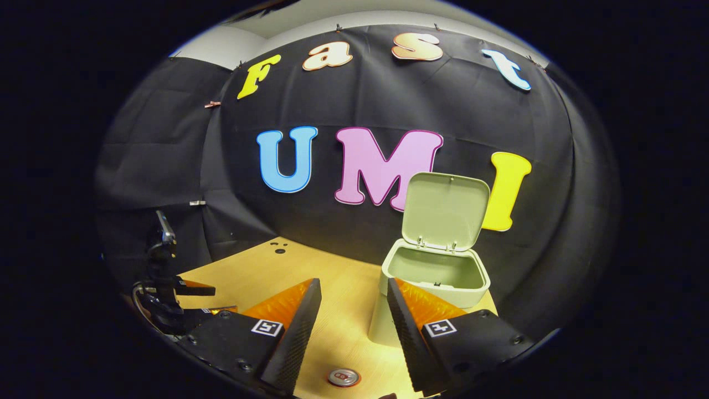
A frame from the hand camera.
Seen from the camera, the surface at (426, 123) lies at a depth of 45.8 cm.
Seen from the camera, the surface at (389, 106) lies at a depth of 48.0 cm.
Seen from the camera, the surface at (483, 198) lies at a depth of 31.1 cm.
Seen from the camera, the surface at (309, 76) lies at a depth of 52.7 cm.
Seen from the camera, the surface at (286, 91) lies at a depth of 56.4 cm.
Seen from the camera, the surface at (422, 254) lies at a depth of 40.2 cm.
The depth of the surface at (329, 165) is 62.0 cm.
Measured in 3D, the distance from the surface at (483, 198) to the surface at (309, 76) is 77.5 cm.
